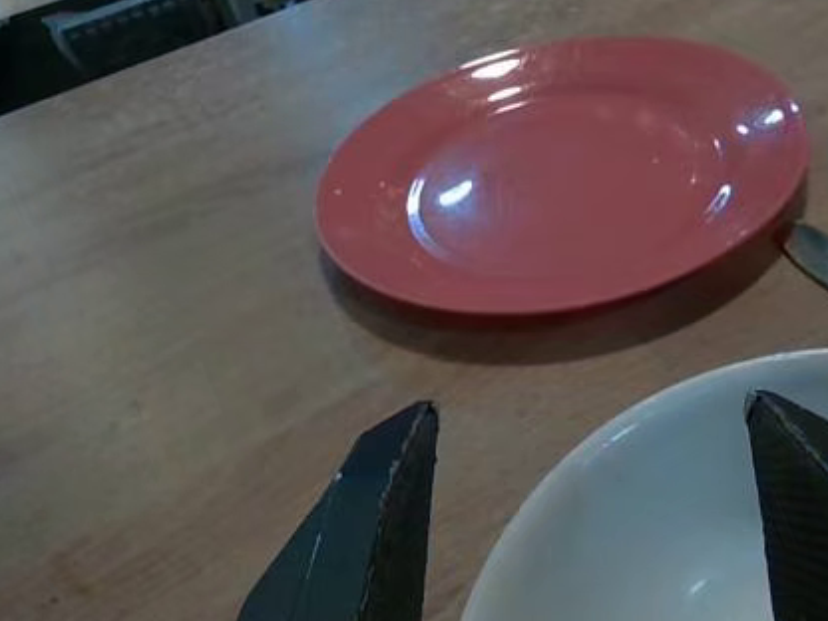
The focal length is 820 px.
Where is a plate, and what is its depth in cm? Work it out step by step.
Position in the image: (574, 174)
Opposite edges: (318, 219), (804, 133)
Size in pixels = √((804 − 318)² + (219 − 133)²) = 494 px
True size ≈ 19.4 cm
Distance from the camera = focal length × true size / size in pixels = 820 × 19.4 / 494 = 32.2 cm
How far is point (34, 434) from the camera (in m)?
0.296
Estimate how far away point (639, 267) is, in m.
0.287
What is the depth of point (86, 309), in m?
0.349
